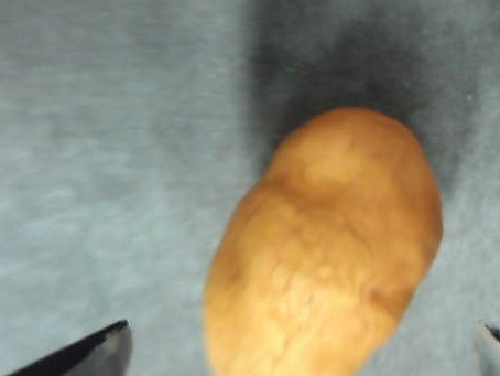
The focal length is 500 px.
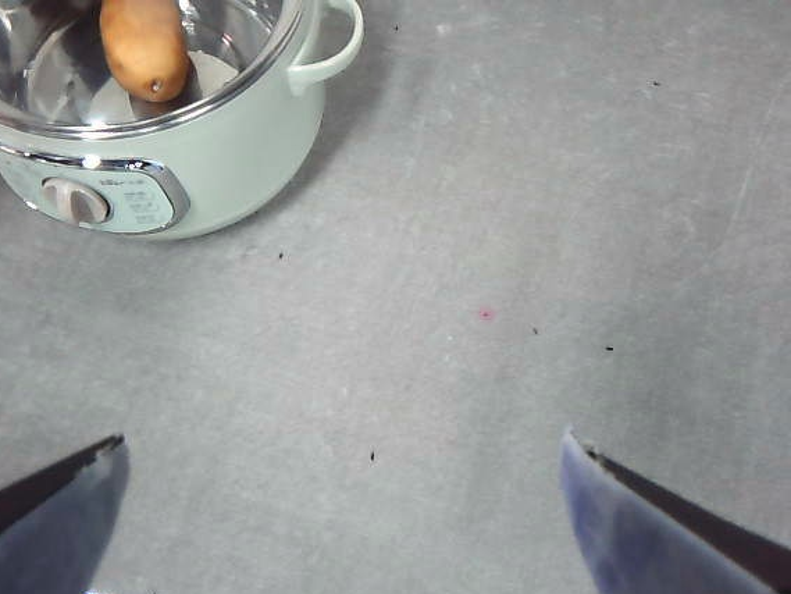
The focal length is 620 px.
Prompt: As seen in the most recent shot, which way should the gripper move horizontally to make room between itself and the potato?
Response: Right.

